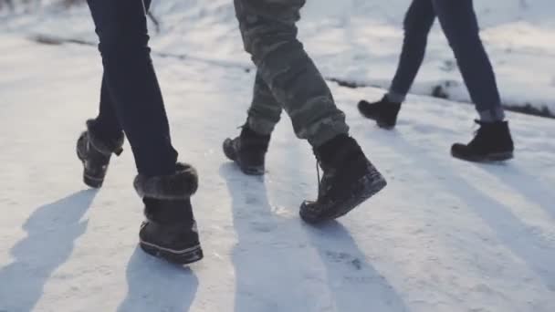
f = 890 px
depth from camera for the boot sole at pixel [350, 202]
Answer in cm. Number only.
290.3
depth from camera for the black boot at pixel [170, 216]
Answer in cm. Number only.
270.0
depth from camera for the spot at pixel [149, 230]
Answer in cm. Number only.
275.3
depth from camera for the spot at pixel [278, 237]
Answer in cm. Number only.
299.2
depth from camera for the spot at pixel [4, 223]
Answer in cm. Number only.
303.3
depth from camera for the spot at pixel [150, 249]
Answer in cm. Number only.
275.4
